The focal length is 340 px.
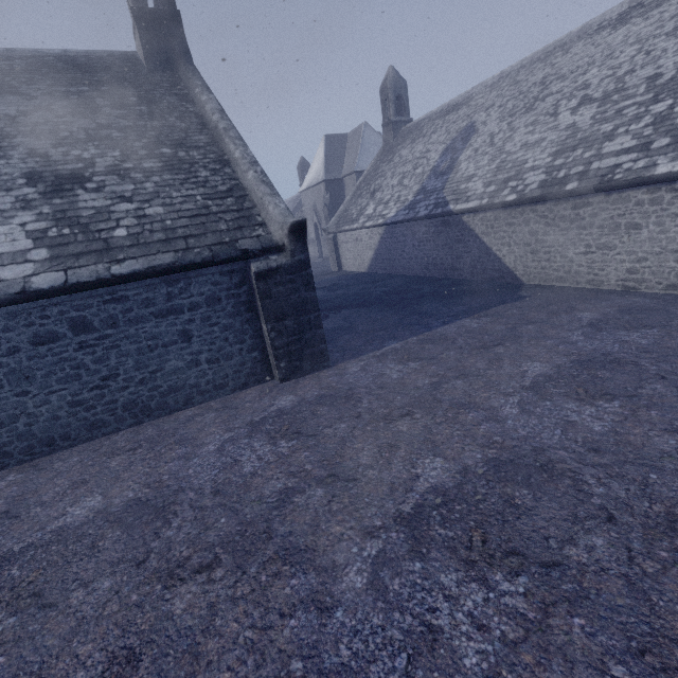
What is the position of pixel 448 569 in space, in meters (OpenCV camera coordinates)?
(0.97, 2.03, 2.99)

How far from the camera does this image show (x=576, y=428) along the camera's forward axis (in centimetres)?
444

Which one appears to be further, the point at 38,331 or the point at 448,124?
the point at 448,124

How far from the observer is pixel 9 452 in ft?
19.5

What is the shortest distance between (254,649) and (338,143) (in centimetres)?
3944

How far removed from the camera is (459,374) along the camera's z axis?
6434 millimetres

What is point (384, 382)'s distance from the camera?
664 centimetres

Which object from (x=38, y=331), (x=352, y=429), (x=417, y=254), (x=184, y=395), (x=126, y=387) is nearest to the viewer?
(x=352, y=429)

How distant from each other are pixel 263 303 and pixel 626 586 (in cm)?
631

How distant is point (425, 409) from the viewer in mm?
5488

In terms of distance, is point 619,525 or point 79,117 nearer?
point 619,525

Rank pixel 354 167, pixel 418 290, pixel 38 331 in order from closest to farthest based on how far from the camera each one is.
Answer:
1. pixel 38 331
2. pixel 418 290
3. pixel 354 167

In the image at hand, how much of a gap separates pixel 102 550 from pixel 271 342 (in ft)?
14.0

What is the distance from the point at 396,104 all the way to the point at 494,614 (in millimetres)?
30035

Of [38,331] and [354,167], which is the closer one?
[38,331]

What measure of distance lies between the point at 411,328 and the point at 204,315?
5.45m

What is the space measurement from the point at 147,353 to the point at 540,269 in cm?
1201

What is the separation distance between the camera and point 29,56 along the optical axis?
9.30 meters

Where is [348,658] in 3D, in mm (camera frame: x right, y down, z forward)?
(66, 2352, 2496)

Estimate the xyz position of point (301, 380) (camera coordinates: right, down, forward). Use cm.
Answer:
(-82, 92, 741)

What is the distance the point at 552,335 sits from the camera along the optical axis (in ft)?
24.4

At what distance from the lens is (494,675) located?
2268 mm

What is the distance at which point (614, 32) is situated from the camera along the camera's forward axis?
1235cm
